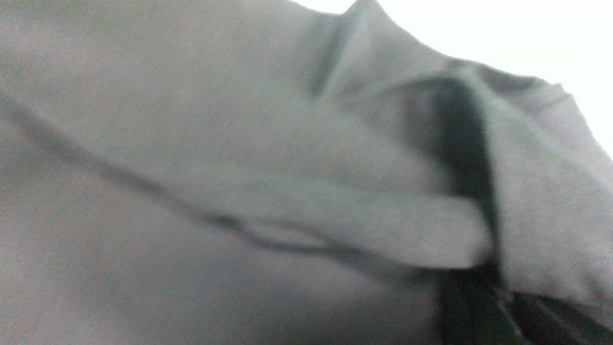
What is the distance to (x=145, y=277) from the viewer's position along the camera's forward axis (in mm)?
139

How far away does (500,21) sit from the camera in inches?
5.90

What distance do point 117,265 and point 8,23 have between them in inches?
3.90

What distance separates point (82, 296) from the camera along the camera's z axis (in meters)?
0.14

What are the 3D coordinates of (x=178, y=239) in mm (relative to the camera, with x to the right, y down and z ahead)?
(-39, 20, 141)

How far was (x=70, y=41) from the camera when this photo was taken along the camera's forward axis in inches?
6.63

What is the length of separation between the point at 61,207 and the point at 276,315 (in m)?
0.08

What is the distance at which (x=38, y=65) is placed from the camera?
166mm

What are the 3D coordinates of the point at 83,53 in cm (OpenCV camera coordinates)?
(-7.9, -4.2, 16.7)

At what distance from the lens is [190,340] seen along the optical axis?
0.436ft

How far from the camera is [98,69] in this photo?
166mm

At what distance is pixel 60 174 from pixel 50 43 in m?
0.05

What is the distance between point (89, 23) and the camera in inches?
6.72

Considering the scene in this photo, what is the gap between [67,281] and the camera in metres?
0.14

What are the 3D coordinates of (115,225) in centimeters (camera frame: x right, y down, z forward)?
(-6.0, 1.7, 14.5)
